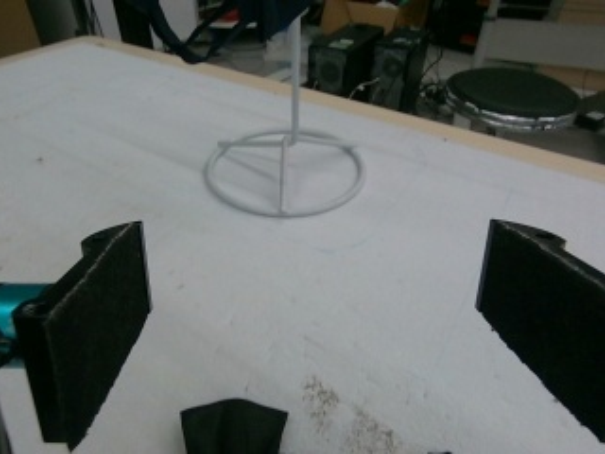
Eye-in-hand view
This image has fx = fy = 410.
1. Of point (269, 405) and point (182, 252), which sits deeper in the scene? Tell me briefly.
Farther: point (182, 252)
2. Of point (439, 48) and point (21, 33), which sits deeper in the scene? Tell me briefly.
Farther: point (439, 48)
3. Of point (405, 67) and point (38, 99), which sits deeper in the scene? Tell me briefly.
Farther: point (405, 67)
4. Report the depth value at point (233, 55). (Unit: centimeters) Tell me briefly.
265cm.
